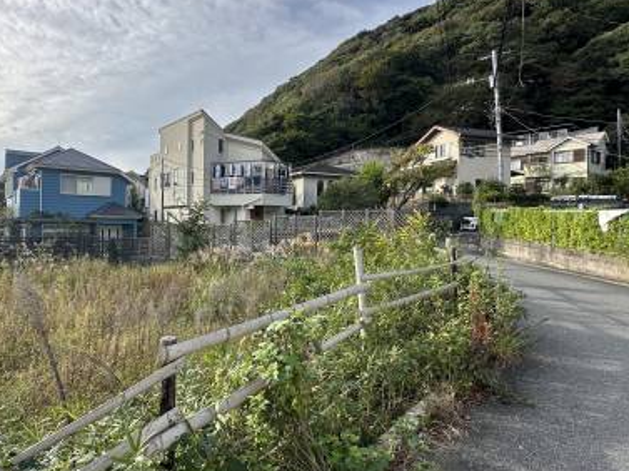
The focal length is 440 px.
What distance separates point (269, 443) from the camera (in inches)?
88.7

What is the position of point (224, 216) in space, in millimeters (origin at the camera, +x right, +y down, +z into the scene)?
(-7146, -1525, 33651)

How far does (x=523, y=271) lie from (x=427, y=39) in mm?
42287

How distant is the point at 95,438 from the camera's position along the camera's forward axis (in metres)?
1.99

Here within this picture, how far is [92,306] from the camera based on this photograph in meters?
5.81

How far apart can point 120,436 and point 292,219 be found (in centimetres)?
1407

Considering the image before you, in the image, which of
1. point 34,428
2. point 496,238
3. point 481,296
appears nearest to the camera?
point 34,428

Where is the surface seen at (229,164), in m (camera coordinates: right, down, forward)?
(-6.38, -5.24, 31.74)

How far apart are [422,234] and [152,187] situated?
108 feet

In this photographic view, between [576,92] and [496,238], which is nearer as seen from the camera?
[496,238]

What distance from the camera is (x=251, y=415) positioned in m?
2.23

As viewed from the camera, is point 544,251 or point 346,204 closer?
point 544,251

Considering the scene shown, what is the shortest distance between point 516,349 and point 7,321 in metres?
6.02

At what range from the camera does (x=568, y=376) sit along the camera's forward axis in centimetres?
475

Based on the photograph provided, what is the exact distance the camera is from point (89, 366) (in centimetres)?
403

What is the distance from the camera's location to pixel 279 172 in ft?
105

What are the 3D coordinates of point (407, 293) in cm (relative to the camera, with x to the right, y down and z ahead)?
(102, 64, 526)

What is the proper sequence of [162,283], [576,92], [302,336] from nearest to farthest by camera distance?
[302,336]
[162,283]
[576,92]

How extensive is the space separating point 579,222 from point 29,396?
12246mm

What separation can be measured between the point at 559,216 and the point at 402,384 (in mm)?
10780

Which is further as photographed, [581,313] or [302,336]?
[581,313]

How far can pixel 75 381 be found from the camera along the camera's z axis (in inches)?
153

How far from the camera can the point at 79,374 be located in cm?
398
